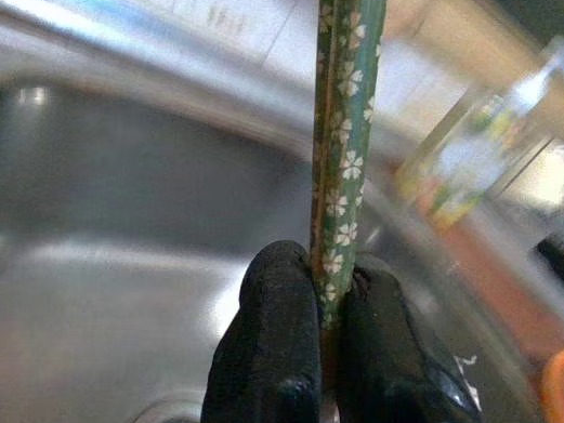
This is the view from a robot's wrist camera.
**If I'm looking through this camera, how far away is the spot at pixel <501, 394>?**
312 millimeters

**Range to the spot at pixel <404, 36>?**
435 millimeters

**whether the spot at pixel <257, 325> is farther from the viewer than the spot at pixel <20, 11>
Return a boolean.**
false

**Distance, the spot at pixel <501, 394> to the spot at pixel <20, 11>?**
425 millimeters

